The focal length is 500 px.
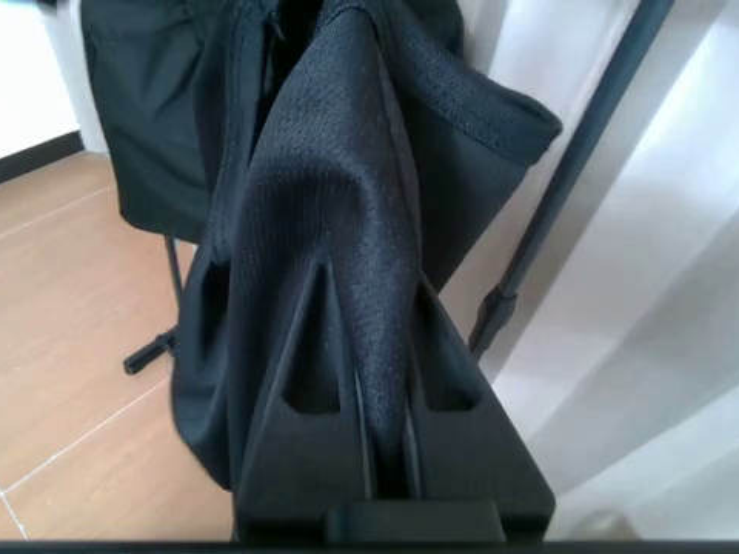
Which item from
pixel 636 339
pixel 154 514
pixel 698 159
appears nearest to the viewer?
pixel 698 159

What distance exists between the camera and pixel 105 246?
5.075 feet

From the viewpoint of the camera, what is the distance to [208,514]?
109.0 cm

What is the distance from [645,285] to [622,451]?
0.269m

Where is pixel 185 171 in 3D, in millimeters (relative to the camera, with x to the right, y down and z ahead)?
(-246, -141, 642)

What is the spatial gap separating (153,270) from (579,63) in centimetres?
135.0

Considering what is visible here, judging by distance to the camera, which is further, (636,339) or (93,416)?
(93,416)

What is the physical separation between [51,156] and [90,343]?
0.831 metres

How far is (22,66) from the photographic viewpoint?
147.0 centimetres

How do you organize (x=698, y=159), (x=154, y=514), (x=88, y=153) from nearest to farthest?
(x=698, y=159), (x=154, y=514), (x=88, y=153)

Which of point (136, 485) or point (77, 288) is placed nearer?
point (136, 485)

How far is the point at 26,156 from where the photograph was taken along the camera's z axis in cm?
163.3

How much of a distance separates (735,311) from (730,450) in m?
0.222

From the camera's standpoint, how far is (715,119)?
51.7cm

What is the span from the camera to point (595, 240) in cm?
63.1

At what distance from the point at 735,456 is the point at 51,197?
6.306 feet

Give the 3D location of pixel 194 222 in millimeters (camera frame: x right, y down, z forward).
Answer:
(-267, -84, 735)

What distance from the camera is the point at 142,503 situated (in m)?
1.076

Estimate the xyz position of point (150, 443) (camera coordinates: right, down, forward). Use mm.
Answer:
(-537, 409, 1166)

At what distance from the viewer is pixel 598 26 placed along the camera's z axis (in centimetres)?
52.7

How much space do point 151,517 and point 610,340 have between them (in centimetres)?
99.7

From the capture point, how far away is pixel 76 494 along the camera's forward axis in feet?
3.468
